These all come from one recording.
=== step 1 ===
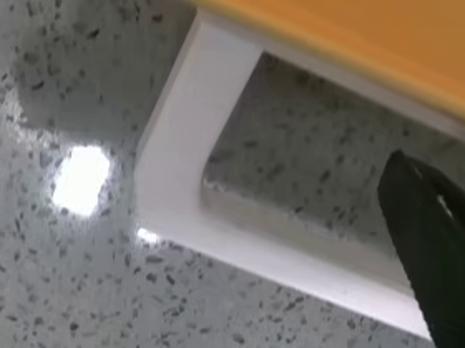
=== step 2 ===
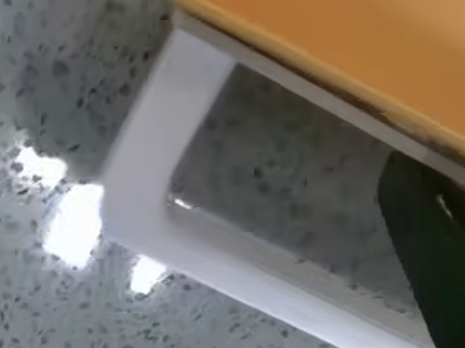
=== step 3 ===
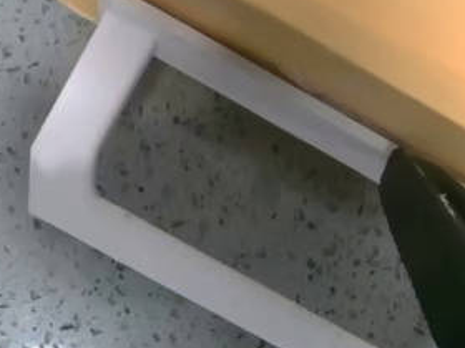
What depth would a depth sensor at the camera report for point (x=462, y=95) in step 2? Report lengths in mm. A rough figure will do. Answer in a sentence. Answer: The estimated depth of point (x=462, y=95) in step 2 from the camera is 159 millimetres.
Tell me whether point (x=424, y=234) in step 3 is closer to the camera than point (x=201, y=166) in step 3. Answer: Yes.
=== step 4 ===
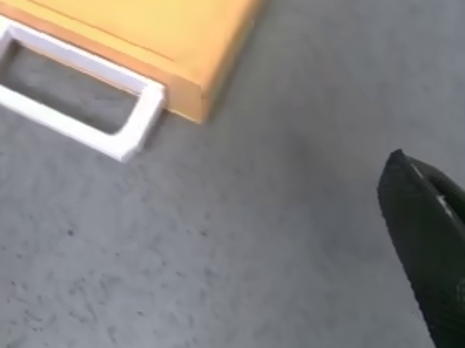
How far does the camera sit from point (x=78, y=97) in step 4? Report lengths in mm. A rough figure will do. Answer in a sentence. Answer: The camera sees point (x=78, y=97) in step 4 at a depth of 416 millimetres.
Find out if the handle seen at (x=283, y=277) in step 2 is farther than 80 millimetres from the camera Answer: Yes.
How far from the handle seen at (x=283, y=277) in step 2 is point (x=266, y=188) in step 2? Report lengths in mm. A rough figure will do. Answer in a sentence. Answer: The estimated distance from the handle seen at (x=283, y=277) in step 2 to point (x=266, y=188) in step 2 is 29 millimetres.
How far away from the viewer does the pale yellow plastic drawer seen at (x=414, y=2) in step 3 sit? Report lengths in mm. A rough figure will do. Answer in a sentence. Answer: The pale yellow plastic drawer seen at (x=414, y=2) in step 3 is at a depth of 107 millimetres.
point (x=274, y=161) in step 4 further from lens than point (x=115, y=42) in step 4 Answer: Yes.
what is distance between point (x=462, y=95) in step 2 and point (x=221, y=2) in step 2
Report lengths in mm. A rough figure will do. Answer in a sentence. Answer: Going straight from point (x=462, y=95) in step 2 to point (x=221, y=2) in step 2 covers 71 millimetres.
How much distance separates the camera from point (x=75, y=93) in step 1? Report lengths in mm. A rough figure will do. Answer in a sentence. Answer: The depth of point (x=75, y=93) in step 1 is 146 millimetres.
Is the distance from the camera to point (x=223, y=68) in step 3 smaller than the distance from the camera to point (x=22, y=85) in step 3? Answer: Yes.
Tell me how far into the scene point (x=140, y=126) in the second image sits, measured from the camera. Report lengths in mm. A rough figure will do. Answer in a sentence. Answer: The camera sees point (x=140, y=126) in the second image at a depth of 136 millimetres.
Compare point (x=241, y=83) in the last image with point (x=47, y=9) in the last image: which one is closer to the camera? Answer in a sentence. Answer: Checking point (x=241, y=83) in the last image against point (x=47, y=9) in the last image, the one with less depth is point (x=47, y=9) in the last image.
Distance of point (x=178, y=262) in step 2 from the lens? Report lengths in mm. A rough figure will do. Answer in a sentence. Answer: From the lens, point (x=178, y=262) in step 2 is about 140 millimetres away.
